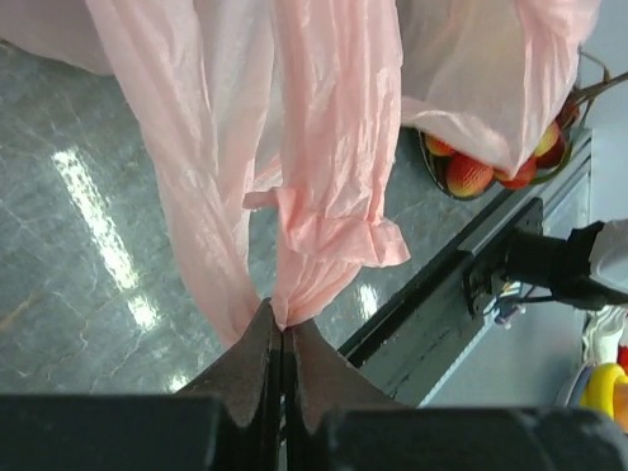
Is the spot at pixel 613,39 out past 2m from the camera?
No
